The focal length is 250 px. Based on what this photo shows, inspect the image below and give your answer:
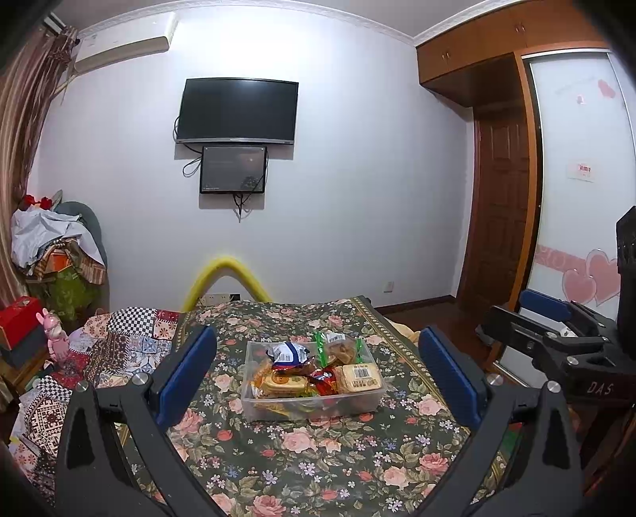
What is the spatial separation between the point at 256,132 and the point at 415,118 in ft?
4.239

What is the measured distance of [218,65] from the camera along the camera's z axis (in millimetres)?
1132

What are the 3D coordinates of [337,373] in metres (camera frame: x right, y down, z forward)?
(0.034, 0.212, 0.409)

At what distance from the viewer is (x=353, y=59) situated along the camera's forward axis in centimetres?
138.2

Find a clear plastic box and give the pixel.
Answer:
(254, 410)

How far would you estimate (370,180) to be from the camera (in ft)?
5.545

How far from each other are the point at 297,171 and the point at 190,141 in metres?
0.711

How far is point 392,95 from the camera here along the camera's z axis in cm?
156.0

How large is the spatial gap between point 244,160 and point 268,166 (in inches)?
7.01

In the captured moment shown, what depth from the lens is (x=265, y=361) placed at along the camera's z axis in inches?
17.36

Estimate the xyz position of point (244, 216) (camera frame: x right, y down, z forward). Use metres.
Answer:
(-0.467, -0.259, 1.476)

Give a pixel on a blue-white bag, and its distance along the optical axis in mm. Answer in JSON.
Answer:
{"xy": [287, 353], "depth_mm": 419}

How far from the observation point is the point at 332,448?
0.311m

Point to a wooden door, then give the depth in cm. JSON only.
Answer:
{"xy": [500, 222], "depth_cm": 169.1}

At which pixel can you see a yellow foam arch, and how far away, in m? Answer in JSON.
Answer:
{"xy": [226, 263], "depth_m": 1.486}

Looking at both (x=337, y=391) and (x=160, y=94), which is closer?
(x=337, y=391)

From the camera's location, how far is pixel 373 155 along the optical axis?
164.5cm

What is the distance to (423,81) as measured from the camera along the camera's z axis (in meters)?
1.552

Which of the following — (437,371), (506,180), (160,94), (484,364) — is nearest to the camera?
(437,371)

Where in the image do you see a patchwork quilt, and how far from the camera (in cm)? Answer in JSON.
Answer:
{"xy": [119, 342], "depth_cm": 68.4}

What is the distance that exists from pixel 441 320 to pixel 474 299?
444 mm

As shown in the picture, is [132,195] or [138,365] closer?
[138,365]

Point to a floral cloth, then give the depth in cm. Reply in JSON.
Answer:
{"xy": [302, 449], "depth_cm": 30.8}
